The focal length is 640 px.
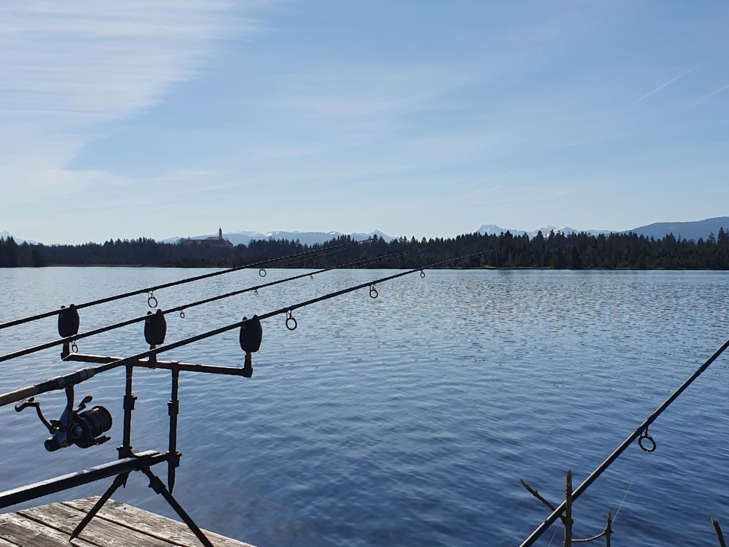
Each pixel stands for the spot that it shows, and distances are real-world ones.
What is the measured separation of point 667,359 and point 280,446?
16.9 metres

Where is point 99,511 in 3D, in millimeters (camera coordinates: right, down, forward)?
(-2662, 2400, 6422)

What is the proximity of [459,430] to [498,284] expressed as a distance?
65787 millimetres

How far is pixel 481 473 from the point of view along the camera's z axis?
438 inches

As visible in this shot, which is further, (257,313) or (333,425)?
(257,313)

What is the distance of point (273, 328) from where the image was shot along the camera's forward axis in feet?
109

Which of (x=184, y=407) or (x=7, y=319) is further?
(x=7, y=319)

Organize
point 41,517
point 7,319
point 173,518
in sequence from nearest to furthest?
1. point 41,517
2. point 173,518
3. point 7,319

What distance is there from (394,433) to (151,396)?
797 cm

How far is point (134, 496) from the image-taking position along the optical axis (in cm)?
1003

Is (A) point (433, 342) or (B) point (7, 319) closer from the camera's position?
(A) point (433, 342)

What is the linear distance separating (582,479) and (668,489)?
1439 millimetres

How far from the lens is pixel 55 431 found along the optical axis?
15.9ft

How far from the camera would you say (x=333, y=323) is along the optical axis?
35527 mm

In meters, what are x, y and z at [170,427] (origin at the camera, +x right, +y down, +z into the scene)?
(-1.60, 1.28, 5.27)

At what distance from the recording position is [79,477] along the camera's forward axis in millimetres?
4470

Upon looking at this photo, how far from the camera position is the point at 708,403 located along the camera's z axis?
1721cm

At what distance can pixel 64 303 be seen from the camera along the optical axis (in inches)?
1754

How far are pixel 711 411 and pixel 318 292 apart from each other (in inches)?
1776

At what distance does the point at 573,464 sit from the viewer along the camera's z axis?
37.9ft

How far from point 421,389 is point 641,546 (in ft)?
32.6

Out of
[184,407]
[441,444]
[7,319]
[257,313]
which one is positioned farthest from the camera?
[257,313]

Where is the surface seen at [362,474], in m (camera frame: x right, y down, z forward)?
(-0.04, 3.49, 10.98)
